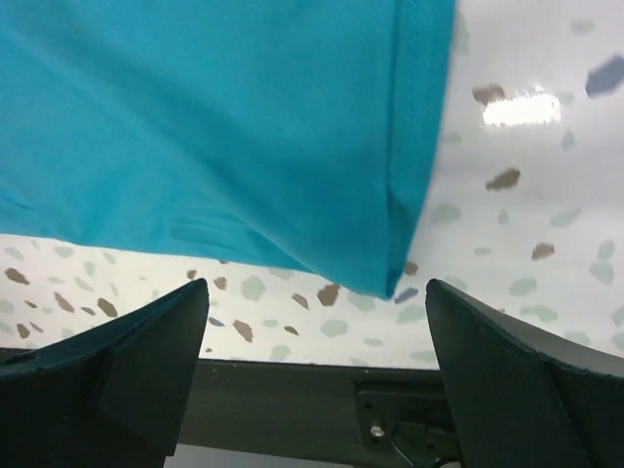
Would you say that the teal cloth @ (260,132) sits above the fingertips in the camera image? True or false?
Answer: True.
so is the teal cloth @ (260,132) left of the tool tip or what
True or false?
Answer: True.
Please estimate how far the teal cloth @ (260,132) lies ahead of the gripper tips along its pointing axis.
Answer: 79 millimeters.
